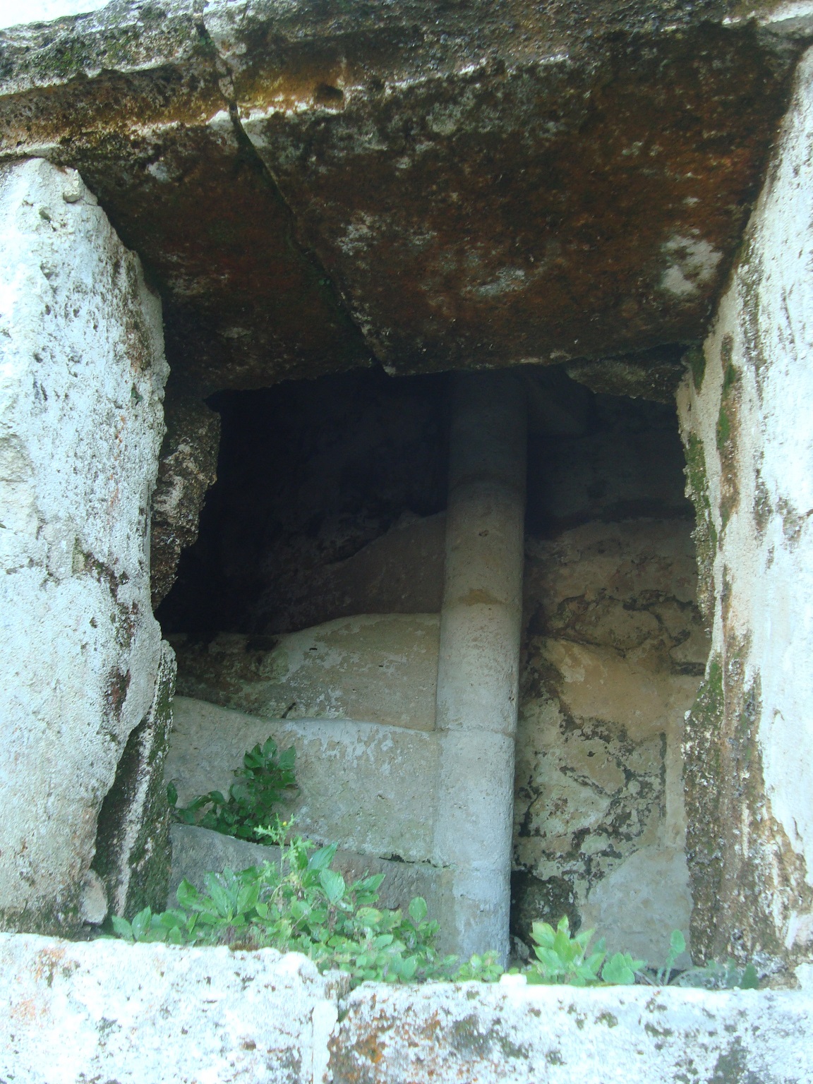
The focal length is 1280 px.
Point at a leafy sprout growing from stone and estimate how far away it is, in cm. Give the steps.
Location: (244, 796)
Endpoints: (182, 823), (295, 760)
Size in pixels = √((295 - 182)² + (823 - 760)²) = 129 px
Real size ≈ 23.7 cm
Depth = focal length · real size / size in pixels = 1280 · 23.7 / 129 = 235.2 cm
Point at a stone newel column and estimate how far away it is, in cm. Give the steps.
Location: (483, 658)
Endpoints: (469, 953), (487, 376)
Size in pixels = √((487 - 469)² + (953 - 376)²) = 577 px
Real size ≈ 119.7 cm
Depth = focal length · real size / size in pixels = 1280 · 119.7 / 577 = 265.5 cm
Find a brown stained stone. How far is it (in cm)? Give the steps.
Location: (527, 195)
Endpoints: (297, 217), (761, 169)
Size in pixels = √((761 - 297)² + (217 - 169)²) = 466 px
Real size ≈ 63.9 cm
Depth = focal length · real size / size in pixels = 1280 · 63.9 / 466 = 175.5 cm
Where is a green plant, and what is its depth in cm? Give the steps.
Location: (308, 919)
Endpoints: (113, 919), (493, 955)
Size in pixels = √((493 - 113)² + (955 - 919)²) = 382 px
Real size ≈ 49.1 cm
Depth = focal length · real size / size in pixels = 1280 · 49.1 / 382 = 164.5 cm
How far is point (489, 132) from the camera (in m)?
1.695
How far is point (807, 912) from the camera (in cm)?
151.6
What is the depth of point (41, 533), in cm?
167.9
